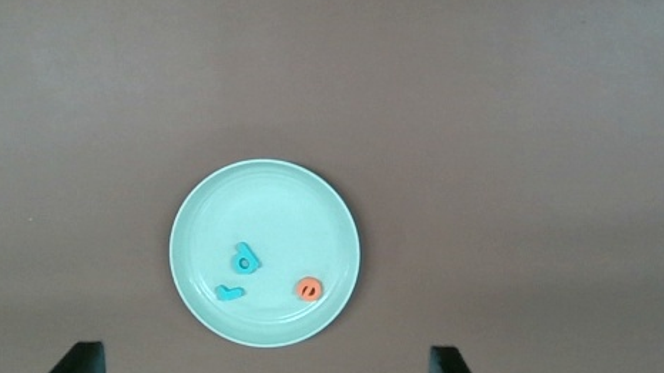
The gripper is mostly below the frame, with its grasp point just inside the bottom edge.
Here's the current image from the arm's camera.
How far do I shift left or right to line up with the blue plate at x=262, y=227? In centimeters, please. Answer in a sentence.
To line the gripper up with the blue plate at x=262, y=227, it needs to move 3.4cm to the left.

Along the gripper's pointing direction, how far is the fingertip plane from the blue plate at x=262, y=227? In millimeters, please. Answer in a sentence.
The blue plate at x=262, y=227 lies ahead of the gripper tips, along the gripper axis, by 422mm.

